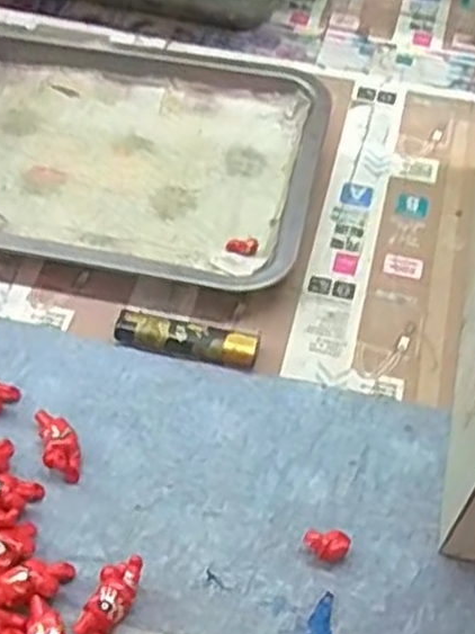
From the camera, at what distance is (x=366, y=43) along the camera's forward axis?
25.94 inches

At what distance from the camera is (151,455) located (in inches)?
16.19

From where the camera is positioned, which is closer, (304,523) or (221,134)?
(304,523)

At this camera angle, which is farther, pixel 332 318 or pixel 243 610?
pixel 332 318

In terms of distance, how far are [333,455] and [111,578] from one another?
133 mm

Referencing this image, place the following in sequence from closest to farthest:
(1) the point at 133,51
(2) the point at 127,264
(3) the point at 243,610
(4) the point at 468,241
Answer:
(3) the point at 243,610 < (2) the point at 127,264 < (4) the point at 468,241 < (1) the point at 133,51

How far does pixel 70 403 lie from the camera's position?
428 mm

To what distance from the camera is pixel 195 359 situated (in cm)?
45.1

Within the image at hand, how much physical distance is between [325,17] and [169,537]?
0.461m

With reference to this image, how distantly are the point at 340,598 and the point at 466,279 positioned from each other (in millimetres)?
222

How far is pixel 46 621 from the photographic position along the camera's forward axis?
1.115 ft

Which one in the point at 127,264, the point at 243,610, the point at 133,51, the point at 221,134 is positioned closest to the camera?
the point at 243,610

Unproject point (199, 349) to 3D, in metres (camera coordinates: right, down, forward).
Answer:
(-0.021, 0.019, 0.450)

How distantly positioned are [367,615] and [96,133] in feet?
1.218

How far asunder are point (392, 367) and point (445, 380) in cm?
2.9

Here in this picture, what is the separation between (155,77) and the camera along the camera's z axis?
24.31 inches

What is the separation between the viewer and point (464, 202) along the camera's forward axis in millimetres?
544

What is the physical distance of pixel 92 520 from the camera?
383 millimetres

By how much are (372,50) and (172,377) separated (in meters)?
0.339

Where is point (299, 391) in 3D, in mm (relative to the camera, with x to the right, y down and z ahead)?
(34, 42, 442)

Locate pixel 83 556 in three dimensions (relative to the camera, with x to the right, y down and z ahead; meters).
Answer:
(-0.073, 0.114, 0.371)

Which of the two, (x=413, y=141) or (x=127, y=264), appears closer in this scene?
(x=127, y=264)

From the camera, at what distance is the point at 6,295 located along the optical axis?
48.0 centimetres
